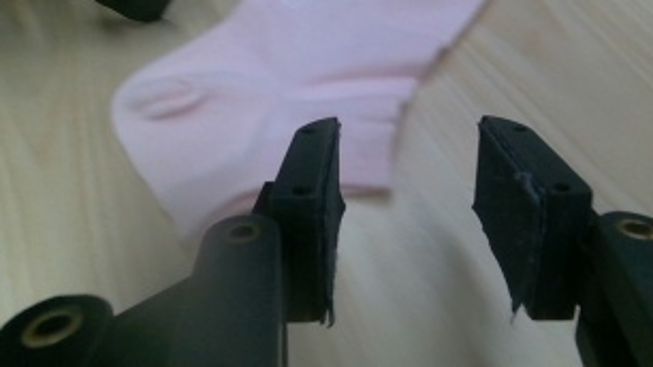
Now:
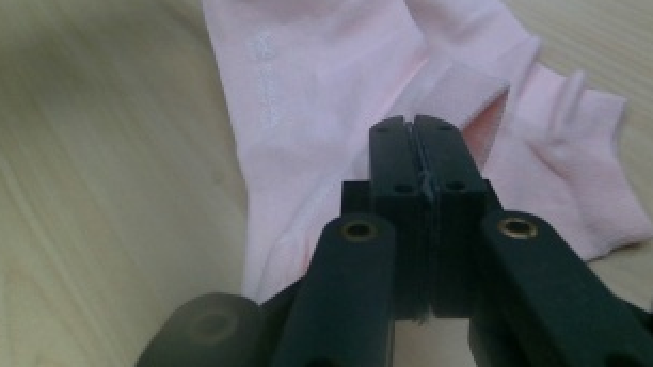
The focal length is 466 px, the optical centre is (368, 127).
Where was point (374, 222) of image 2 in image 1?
on the gripper
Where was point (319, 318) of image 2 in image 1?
on the gripper
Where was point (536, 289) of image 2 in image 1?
on the gripper
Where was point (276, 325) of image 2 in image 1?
on the gripper
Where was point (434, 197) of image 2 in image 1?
on the gripper
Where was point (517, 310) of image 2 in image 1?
on the gripper
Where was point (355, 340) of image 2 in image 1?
on the gripper
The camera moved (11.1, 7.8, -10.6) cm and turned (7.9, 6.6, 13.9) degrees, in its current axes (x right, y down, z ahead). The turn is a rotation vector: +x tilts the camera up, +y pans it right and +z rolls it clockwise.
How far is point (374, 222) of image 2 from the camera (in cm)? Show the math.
In image 1: it moves with the camera, so can't triangulate
Depth ≈ 7.1 cm
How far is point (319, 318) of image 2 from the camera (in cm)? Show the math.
In image 1: it moves with the camera, so can't triangulate
Depth ≈ 5.3 cm
